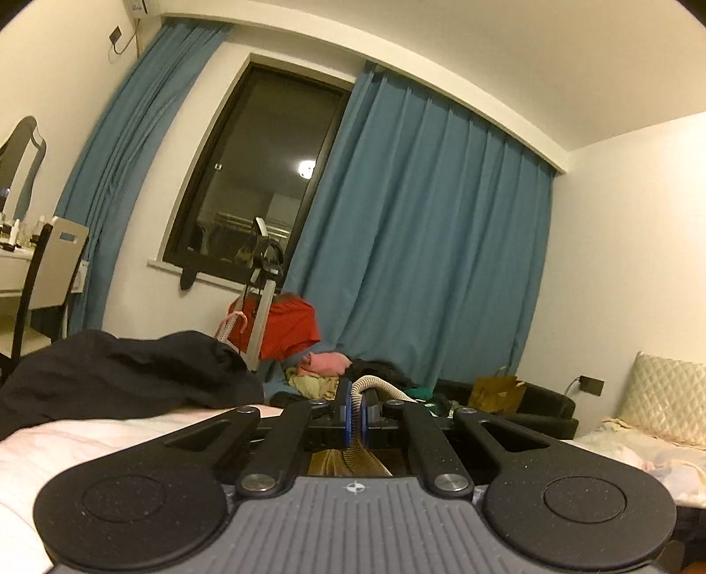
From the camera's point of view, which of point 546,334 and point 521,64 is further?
point 546,334

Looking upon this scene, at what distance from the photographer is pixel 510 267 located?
200.6cm

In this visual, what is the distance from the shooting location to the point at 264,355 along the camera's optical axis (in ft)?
4.302

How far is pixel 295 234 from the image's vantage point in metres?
1.782

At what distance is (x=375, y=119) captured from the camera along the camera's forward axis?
67.36 inches

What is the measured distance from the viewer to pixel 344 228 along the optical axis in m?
1.675

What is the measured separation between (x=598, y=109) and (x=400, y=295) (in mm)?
1855

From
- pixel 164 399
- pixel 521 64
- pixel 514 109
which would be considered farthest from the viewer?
pixel 514 109

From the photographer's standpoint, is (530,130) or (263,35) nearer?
(263,35)

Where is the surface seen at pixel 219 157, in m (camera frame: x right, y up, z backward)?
(-0.843, 0.935, -1.746)

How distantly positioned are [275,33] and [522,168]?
195.5cm

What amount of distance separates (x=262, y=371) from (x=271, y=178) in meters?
1.146

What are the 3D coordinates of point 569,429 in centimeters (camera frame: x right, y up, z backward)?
(111.7, -63.3, -136.6)

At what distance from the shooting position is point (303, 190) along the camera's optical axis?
1.886 m

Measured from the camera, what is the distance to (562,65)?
1226 millimetres

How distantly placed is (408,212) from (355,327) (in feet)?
2.354

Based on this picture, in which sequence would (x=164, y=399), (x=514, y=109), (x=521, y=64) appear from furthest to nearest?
(x=514, y=109), (x=521, y=64), (x=164, y=399)

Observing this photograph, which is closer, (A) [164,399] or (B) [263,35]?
(A) [164,399]

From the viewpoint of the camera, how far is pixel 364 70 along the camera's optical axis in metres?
1.680

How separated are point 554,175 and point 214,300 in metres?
2.580

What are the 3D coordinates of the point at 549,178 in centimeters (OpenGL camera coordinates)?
(150.0, 101.4, -208.8)

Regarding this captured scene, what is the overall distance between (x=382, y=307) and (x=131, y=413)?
147.1 centimetres

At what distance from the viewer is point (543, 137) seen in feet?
6.317
